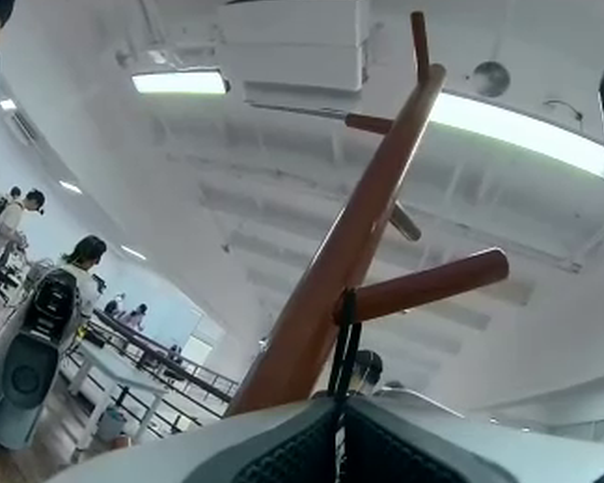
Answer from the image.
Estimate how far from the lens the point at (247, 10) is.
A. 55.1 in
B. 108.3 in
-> A.
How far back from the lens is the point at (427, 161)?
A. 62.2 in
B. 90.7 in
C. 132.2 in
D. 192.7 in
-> B.
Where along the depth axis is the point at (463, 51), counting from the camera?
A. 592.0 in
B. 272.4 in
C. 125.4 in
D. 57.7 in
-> D.
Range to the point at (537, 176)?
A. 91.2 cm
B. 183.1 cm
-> B.
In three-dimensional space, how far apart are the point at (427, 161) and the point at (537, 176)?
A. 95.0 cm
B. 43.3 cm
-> A.
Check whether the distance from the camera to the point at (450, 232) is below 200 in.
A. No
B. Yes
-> B.
